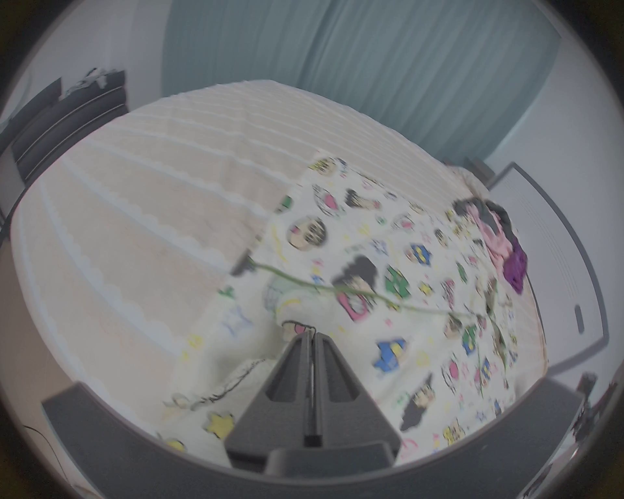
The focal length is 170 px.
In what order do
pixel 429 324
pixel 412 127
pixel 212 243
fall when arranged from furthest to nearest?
pixel 412 127 → pixel 429 324 → pixel 212 243

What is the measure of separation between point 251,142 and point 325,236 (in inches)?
9.18

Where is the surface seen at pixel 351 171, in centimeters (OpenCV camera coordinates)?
(7.2, -14.3, 28.8)

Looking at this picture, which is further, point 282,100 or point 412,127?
point 412,127

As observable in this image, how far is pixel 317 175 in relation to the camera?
26.1 centimetres

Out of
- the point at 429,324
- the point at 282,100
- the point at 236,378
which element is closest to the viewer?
the point at 236,378

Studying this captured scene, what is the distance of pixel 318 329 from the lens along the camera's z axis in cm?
13.3

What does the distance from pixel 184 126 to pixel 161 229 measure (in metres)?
0.279

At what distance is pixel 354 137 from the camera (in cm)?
47.5

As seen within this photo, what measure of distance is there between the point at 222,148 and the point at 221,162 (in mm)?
46

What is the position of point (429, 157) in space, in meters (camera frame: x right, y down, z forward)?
(0.728, -0.568, 0.828)

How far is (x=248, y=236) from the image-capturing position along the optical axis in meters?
0.165

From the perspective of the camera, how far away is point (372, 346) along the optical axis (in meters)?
0.135

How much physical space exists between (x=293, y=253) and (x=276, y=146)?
9.26 inches

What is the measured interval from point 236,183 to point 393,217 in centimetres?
24.4

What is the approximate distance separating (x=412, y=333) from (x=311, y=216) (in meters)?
0.177

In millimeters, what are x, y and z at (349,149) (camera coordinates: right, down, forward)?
(99, -260, 393)

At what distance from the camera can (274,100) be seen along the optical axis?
1.609ft

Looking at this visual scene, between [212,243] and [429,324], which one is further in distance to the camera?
[429,324]

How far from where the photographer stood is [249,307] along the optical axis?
0.126 metres

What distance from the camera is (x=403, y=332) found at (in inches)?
5.99

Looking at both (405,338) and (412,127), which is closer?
(405,338)

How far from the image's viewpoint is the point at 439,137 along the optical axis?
1051mm
